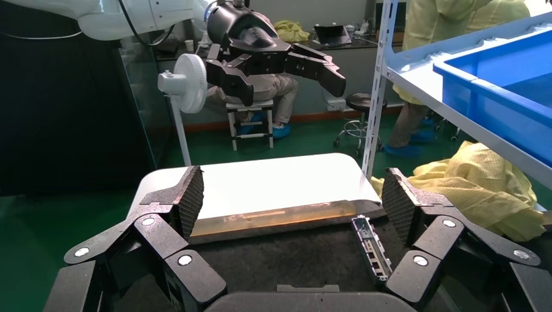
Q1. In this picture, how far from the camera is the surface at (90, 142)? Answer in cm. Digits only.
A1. 168.9

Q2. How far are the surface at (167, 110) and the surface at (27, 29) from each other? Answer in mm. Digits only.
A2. 1138

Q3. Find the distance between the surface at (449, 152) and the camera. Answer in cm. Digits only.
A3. 233.5

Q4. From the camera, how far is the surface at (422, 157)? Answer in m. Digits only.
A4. 2.283

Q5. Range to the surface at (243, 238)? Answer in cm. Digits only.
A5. 53.8

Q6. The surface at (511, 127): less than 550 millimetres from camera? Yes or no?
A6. Yes

